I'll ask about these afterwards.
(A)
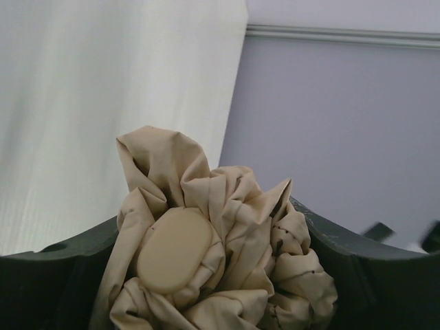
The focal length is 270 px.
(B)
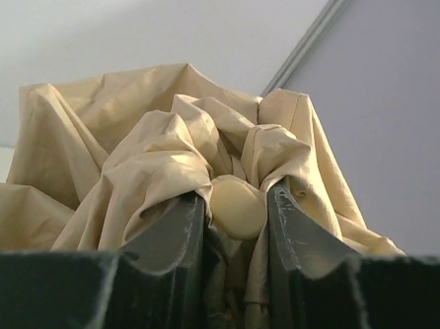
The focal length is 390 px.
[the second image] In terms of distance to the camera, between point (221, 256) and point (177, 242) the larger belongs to point (221, 256).
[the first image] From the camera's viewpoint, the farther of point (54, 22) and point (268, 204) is point (54, 22).
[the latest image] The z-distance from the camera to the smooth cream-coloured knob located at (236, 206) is 11.8 centimetres.
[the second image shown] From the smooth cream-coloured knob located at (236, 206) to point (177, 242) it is 3.4 centimetres.
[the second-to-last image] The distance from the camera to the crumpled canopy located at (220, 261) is 7.7 centimetres.
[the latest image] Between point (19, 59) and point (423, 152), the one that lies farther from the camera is point (423, 152).
